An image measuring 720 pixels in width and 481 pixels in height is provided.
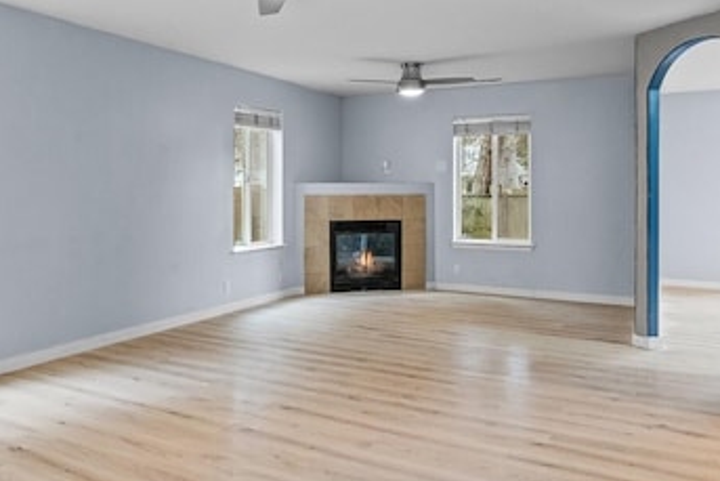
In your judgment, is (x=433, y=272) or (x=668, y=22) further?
(x=433, y=272)

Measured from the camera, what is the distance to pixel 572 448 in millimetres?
3501

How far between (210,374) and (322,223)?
3.81m

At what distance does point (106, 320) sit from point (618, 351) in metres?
4.16

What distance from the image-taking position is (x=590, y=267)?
8.02 metres

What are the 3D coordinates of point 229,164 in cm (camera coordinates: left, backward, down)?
(138, -690, -80)

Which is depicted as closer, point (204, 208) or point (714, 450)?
point (714, 450)

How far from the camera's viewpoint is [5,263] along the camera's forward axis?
451 cm

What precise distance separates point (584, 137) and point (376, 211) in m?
2.56

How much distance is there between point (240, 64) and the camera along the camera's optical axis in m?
6.73

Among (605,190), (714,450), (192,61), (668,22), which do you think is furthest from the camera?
(605,190)

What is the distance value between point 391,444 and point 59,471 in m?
1.59

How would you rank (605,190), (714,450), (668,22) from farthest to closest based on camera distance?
(605,190)
(668,22)
(714,450)

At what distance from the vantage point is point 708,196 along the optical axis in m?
9.27

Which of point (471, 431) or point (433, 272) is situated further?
point (433, 272)

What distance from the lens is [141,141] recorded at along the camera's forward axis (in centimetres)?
570

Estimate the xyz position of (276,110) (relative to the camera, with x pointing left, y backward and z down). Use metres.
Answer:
(1.00, -7.72, -1.53)

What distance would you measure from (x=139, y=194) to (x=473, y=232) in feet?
14.8

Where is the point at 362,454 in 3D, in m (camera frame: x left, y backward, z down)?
(0.00, -3.32, 1.03)

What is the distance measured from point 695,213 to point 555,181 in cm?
247

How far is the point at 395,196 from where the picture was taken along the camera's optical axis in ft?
28.0

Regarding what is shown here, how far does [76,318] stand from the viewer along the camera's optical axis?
511cm

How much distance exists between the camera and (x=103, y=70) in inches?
207
